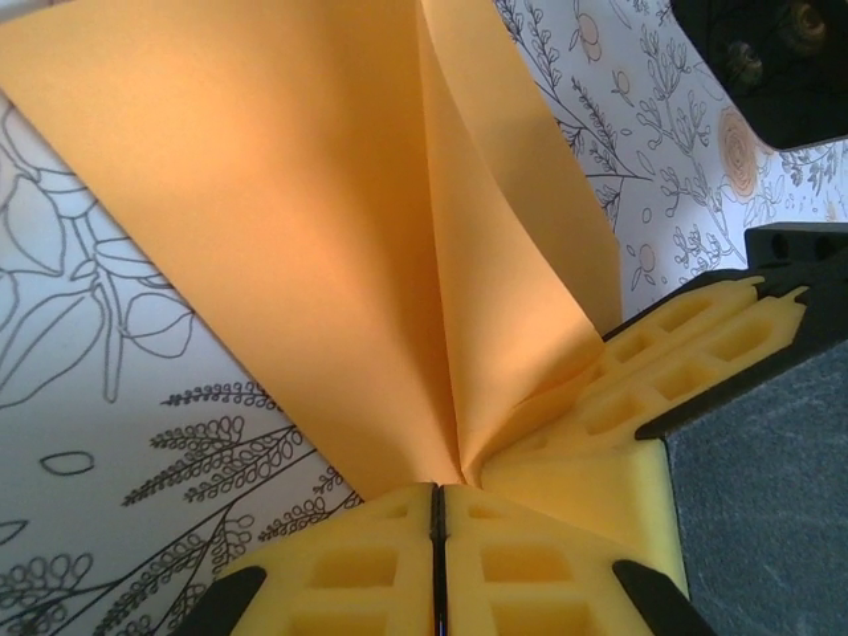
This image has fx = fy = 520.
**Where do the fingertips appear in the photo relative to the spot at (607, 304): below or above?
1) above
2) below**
2

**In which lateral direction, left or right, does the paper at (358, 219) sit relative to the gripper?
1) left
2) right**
1

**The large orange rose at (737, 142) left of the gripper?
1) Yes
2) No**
2

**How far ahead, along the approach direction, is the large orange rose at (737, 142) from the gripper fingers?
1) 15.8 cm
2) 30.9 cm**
1

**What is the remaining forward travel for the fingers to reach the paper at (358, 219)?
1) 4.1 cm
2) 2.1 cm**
2

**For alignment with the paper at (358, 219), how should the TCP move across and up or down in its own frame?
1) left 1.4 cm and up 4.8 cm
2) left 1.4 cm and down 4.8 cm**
1

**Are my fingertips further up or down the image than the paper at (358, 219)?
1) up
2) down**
2

